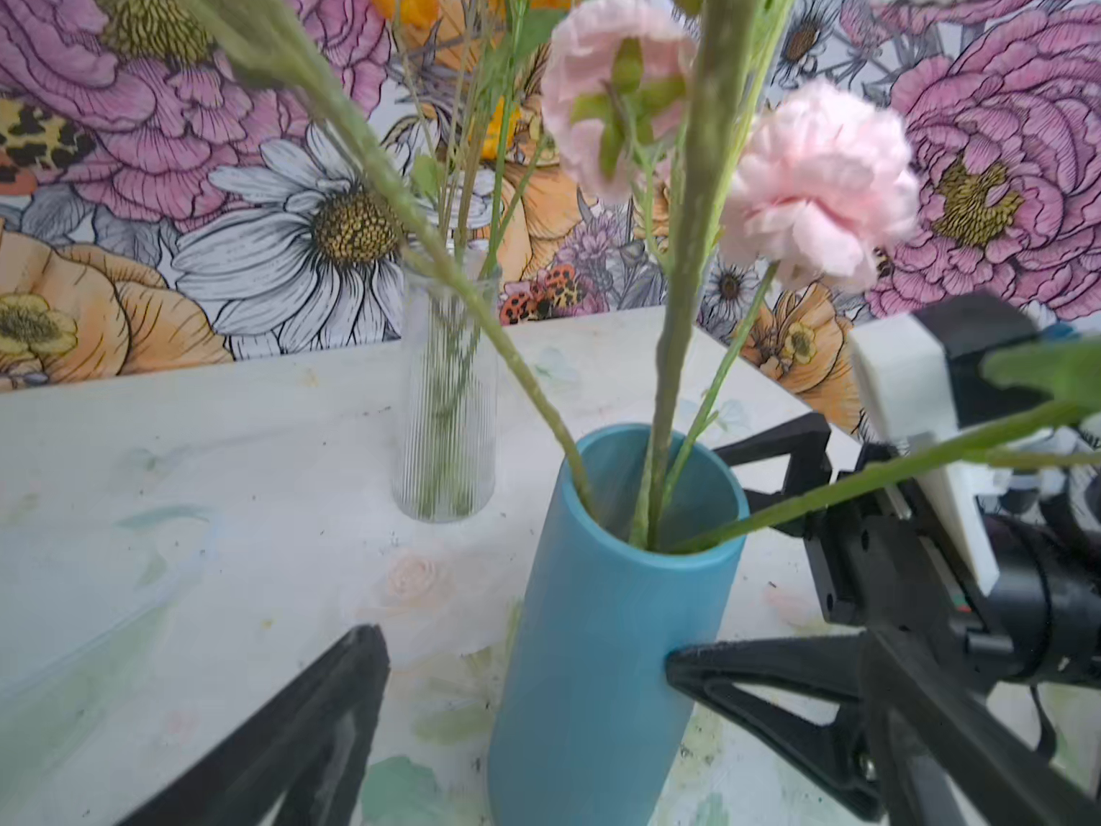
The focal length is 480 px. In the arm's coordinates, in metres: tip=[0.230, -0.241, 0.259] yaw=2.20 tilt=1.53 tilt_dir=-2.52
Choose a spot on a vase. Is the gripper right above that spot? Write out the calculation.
Vase: at (445, 458)
Going straight down, the gripper lands: below the image
Offset right in the image ≈ -0.100 m
Offset up in the image ≈ 0.257 m
Image right, in the arm's axes = (cos(yaw), sin(yaw)) = (cos(2.20), sin(2.20)) = (-0.589, 0.808)
Image up, in the arm's axes = (-sin(yaw), cos(yaw)) = (-0.808, -0.589)
Move = offset right · image right + offset up · image up = -0.100 · (-0.589, 0.808) + 0.257 · (-0.808, -0.589) = (-0.149, -0.232) m
Goal = tip + move = (0.230, -0.241) + (-0.149, -0.232) = (0.081, -0.473) m
Distance to move = √((-0.149)² + (-0.232)²) = 0.276 m
Lined up (within 0.02 m)? 0.276 ≥ 0.02, so no
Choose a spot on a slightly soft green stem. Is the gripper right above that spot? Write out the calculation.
Slightly soft green stem: at (742, 527)
Going straight down, the gripper lands: below the image
Offset right in the image ≈ 0.049 m
Offset up in the image ≈ 0.062 m
Image right, in the arm's axes = (cos(yaw), sin(yaw)) = (cos(2.20), sin(2.20)) = (-0.589, 0.808)
Image up, in the arm's axes = (-sin(yaw), cos(yaw)) = (-0.808, -0.589)
Move = offset right · image right + offset up · image up = 0.049 · (-0.589, 0.808) + 0.062 · (-0.808, -0.589) = (-0.079, 0.003) m
Goal = tip + move = (0.230, -0.241) + (-0.079, 0.003) = (0.151, -0.238) m
Distance to move = √((-0.079)² + 0.003²) = 0.079 m
Lined up (within 0.02 m)? 0.079 ≥ 0.02, so no
